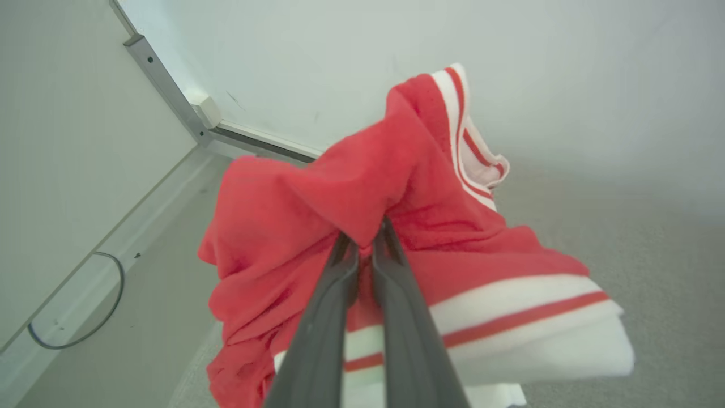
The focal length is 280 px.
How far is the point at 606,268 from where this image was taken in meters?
0.293

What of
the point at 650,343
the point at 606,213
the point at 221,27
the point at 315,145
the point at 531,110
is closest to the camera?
the point at 650,343

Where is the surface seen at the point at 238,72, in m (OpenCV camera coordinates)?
(-0.286, -0.331, 0.626)

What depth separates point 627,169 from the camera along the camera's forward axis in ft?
1.498

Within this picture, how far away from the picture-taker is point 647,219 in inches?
13.27

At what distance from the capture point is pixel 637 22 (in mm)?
315

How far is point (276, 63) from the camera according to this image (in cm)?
56.7

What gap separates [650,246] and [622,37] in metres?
0.267

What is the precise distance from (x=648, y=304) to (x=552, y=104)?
311mm

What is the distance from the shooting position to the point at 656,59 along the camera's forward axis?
333 millimetres

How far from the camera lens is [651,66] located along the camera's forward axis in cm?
34.1

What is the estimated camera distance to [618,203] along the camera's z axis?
0.350 meters

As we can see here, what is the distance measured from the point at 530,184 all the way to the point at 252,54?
58.1 cm

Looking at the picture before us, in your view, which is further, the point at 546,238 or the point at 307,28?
the point at 307,28

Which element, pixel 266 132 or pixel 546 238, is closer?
pixel 546 238

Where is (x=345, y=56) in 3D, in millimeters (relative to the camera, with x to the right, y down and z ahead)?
(-30, -292, 499)

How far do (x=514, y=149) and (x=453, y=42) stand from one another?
0.223m

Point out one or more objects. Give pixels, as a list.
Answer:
- metal frame rail (165, 80)
